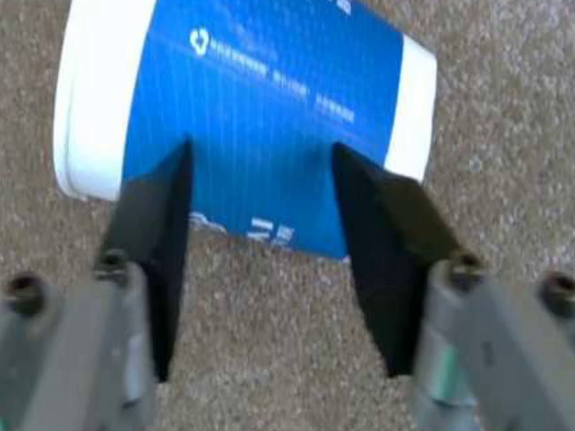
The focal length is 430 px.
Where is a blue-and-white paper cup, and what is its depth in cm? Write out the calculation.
Location: (207, 37)
Endpoints: (70, 17), (432, 103)
Size in pixels = sqrt((432 - 70)^2 + (103 - 17)^2) = 372 px
Actual size: about 11.5 cm
Distance = focal length * actual size / size in pixels = 430 * 11.5 / 372 = 13.3 cm
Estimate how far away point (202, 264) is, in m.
0.18
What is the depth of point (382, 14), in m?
0.19
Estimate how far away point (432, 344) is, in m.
0.09
